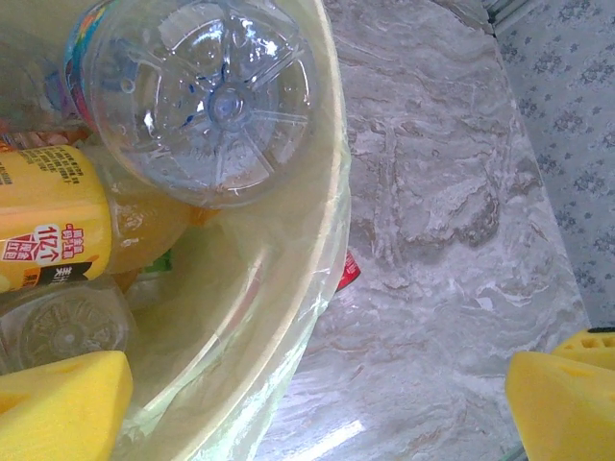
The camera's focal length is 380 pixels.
Input: Find the depth of the yellow-labelled bottle at [43, 231]. Give it in metres.
Output: Somewhere near 0.140 m.
Input: Find the depth of point [502, 288]. Give it in metres.
Output: Somewhere near 0.573 m.
Input: Find the depth of point [332, 308]. Give it in metres.
Output: Somewhere near 0.445 m.
Input: Find the depth of point [563, 164]. Give it in metres.
Output: Somewhere near 0.702 m.
Input: Find the depth of point [8, 279]. Give it in metres.
Output: Somewhere near 0.140 m.
Input: Find the depth of point [203, 66]. Give it in metres.
Output: Somewhere near 0.133 m.
Input: Depth of point [555, 74] from the viewer in metres?
Output: Somewhere near 0.679 m.
